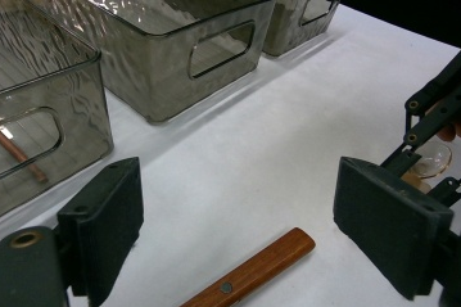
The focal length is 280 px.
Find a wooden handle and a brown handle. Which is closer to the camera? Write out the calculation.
Wooden handle: at (293, 245), depth: about 16.3 cm
Brown handle: at (0, 136), depth: about 19.1 cm
Comparison: 16.3 < 19.1
Closer to the camera: wooden handle
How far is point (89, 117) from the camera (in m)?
0.166
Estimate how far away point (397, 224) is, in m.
0.070
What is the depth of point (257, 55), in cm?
28.9
